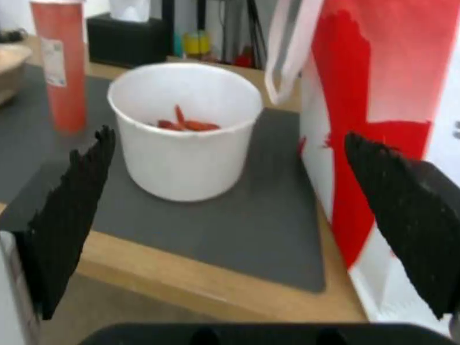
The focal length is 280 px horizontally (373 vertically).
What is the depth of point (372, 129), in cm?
24.5
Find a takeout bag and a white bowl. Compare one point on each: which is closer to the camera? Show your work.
Takeout bag: at (386, 45), depth ≈ 22.8 cm
White bowl: at (178, 166), depth ≈ 35.6 cm
Comparison: 22.8 < 35.6
Answer: takeout bag
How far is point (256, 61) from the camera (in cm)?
285.7
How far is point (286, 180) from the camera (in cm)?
44.9
